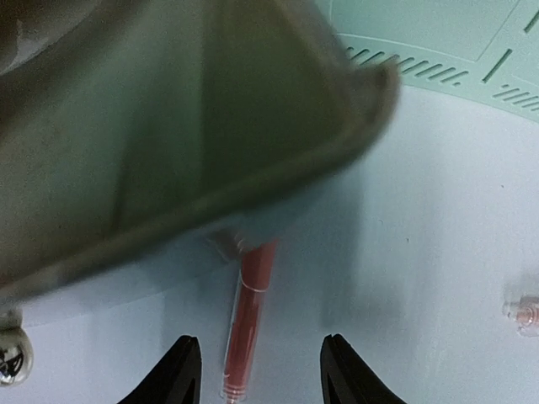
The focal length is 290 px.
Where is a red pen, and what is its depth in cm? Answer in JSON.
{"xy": [248, 324], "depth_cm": 10.5}
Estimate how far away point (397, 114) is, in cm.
11.5
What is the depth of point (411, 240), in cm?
10.4
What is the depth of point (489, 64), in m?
0.083
